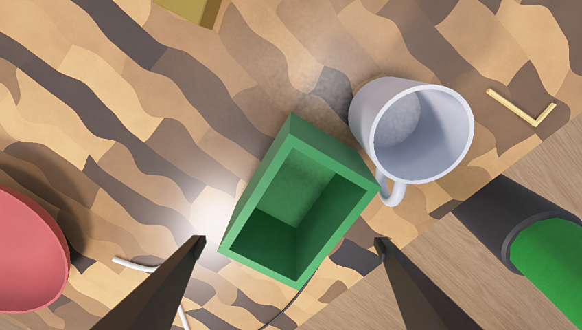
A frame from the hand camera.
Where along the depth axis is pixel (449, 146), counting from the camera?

It's about 216 mm away.

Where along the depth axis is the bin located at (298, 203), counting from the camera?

It's about 312 mm away.

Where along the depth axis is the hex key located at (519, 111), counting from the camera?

It's about 270 mm away.

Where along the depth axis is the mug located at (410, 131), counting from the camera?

It's about 279 mm away.

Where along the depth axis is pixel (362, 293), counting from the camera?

It's about 1215 mm away.

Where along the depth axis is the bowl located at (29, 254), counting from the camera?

It's about 344 mm away.

